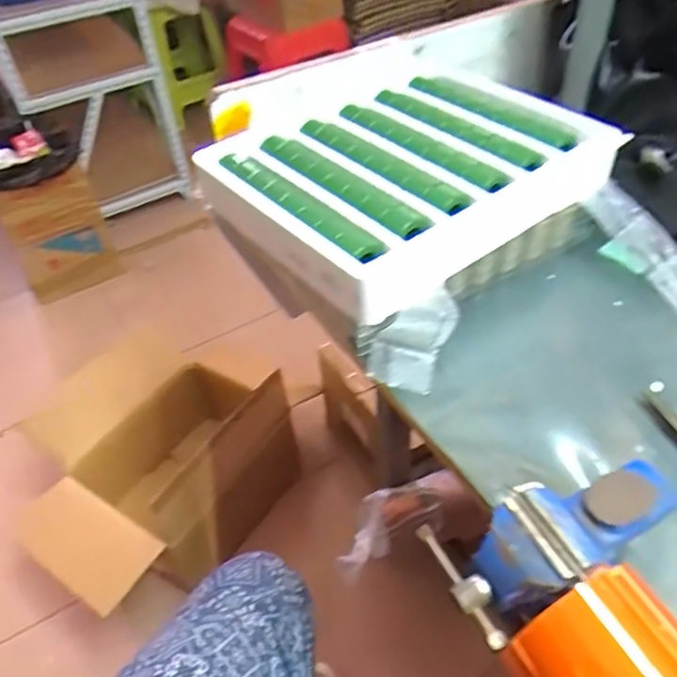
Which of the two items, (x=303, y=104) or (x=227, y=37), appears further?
(x=227, y=37)

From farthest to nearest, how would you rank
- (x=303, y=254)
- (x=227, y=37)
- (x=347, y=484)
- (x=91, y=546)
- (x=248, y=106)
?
(x=227, y=37) > (x=347, y=484) > (x=91, y=546) > (x=248, y=106) > (x=303, y=254)

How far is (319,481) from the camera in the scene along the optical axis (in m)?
1.233

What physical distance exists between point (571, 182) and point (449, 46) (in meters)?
0.270

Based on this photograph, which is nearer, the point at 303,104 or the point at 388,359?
the point at 388,359

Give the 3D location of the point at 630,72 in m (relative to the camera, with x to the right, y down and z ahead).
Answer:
(0.303, -0.275, 0.633)

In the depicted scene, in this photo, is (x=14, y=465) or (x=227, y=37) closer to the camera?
(x=14, y=465)

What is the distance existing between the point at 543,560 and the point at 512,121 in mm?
444

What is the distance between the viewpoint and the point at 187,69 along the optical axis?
212.5cm

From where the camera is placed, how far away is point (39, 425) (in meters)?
1.474

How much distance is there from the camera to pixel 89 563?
94.4 centimetres

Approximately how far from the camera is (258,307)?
158.0 centimetres

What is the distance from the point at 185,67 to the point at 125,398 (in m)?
1.239

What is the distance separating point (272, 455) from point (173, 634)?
1.993ft

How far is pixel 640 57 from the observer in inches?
24.48

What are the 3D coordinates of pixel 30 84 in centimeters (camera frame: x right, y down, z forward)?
(-93.9, -77.6, 186.3)

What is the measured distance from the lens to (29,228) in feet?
5.004

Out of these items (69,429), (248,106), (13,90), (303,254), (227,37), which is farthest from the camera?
(13,90)

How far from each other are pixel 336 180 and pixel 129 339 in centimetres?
117.4

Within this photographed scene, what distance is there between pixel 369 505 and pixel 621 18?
0.693m

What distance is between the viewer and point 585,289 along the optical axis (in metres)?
0.565

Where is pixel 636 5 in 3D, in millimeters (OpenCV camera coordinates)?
(291, -326, 598)

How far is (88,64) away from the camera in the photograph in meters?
1.537
